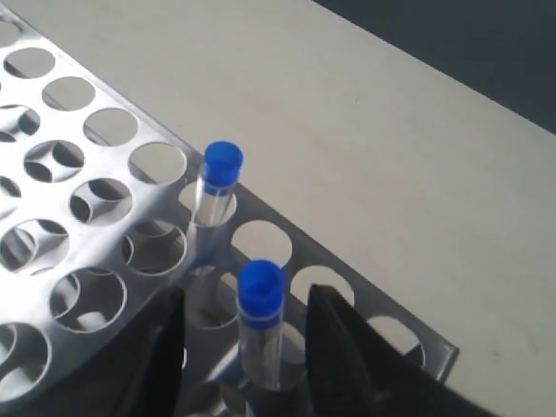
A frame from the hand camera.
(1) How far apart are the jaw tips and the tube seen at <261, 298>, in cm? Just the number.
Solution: 0.8
